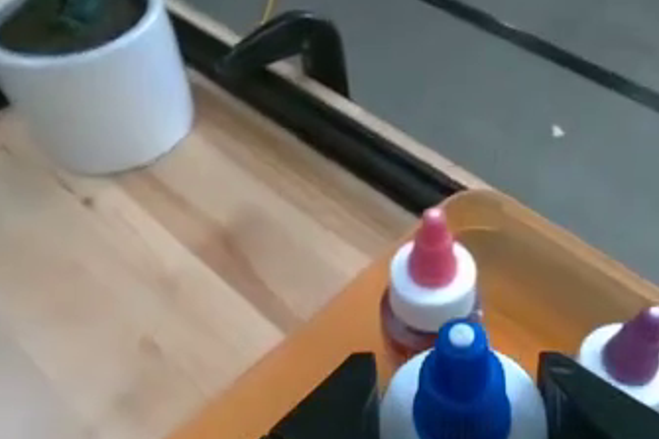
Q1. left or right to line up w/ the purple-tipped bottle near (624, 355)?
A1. right

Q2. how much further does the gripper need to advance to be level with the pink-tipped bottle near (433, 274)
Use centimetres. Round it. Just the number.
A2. 8

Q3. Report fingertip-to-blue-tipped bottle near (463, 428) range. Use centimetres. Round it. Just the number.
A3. 2

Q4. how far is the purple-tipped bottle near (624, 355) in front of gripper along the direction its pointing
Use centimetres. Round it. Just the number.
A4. 6

